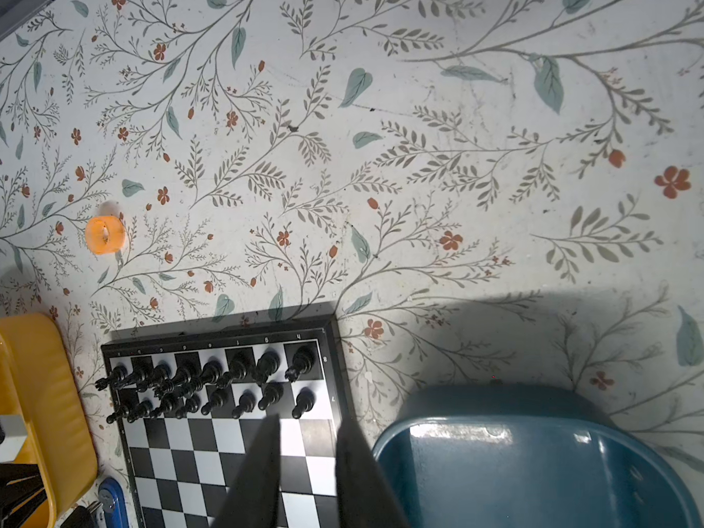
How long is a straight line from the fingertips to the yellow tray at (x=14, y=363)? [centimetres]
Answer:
43.3 cm.
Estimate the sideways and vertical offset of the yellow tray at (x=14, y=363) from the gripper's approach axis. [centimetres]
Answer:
Left: 31.9 cm, down: 19.5 cm.
